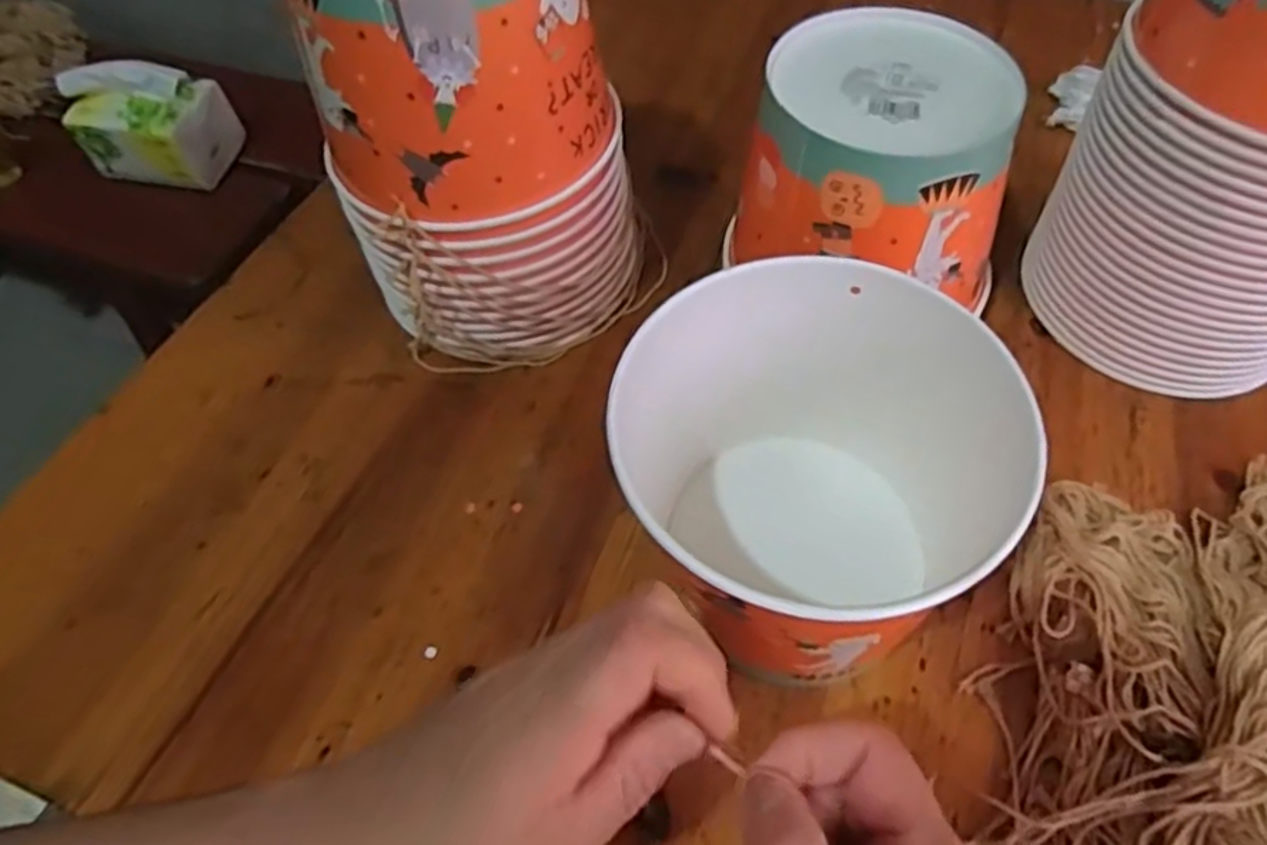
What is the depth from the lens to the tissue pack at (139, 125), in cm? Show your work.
Edge pixels: (62, 113), (246, 136)
Real span across the line of sight ≈ 20.1 cm
Span in the image = √((246 - 62)² + (136 - 113)²) = 185 px
Focal length ≈ 820 px
Distance = focal length × real span / span in the image = 820 × 20.1 / 185 = 89.1 cm
